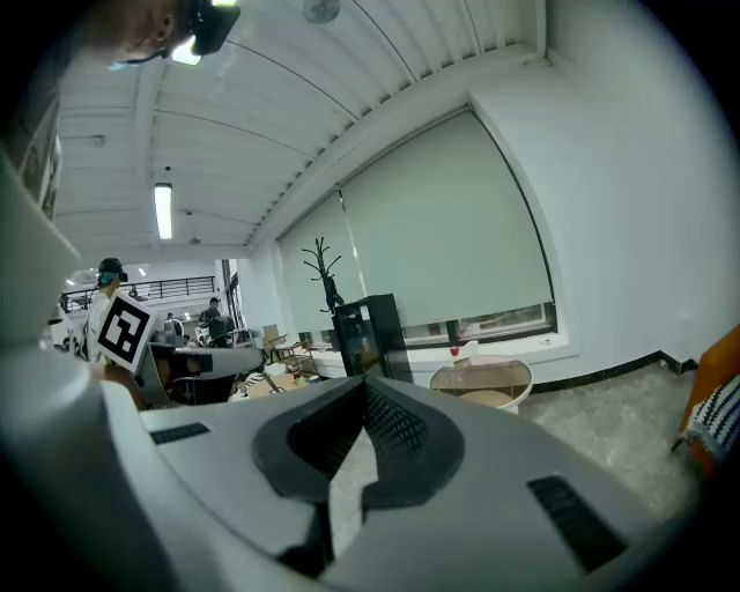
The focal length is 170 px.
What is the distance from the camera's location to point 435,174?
1393 millimetres

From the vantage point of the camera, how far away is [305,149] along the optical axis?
1714 millimetres

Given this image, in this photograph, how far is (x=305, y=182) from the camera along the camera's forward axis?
201.4 centimetres

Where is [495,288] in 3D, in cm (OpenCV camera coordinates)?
(102.3, -4.2, 125.0)

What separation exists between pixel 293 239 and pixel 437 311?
2551 millimetres

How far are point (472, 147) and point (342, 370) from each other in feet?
9.144

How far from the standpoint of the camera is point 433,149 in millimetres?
1358

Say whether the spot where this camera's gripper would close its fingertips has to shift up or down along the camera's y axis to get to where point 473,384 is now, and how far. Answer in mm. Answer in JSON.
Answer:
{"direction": "down", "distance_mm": 647}

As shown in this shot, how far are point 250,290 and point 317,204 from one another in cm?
284.8

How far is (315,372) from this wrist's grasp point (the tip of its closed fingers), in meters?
2.689

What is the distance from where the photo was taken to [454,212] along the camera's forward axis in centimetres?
135.8

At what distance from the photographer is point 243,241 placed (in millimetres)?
3257

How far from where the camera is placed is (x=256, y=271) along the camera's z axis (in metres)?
3.426

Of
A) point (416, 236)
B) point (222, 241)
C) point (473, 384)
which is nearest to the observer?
point (473, 384)

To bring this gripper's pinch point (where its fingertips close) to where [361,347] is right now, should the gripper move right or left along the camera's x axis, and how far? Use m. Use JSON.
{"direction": "left", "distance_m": 0.060}

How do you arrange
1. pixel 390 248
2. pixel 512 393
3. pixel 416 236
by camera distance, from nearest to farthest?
pixel 512 393 < pixel 416 236 < pixel 390 248

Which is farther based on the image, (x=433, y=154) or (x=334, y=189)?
(x=334, y=189)

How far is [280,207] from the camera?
2.424 m

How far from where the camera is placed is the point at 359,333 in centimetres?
135.6

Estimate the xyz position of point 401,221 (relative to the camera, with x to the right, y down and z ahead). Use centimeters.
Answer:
(32.0, -72.0, 165.9)

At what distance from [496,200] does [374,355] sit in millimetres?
1595

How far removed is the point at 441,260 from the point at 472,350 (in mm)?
820

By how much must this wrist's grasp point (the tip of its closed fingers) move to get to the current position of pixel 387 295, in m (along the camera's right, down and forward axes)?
(0.164, -0.037, 1.394)

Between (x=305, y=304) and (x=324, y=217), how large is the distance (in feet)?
4.571

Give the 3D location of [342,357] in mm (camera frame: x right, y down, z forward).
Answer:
(-239, 572, 1495)

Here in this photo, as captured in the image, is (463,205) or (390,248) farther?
(390,248)

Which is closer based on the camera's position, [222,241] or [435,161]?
[435,161]
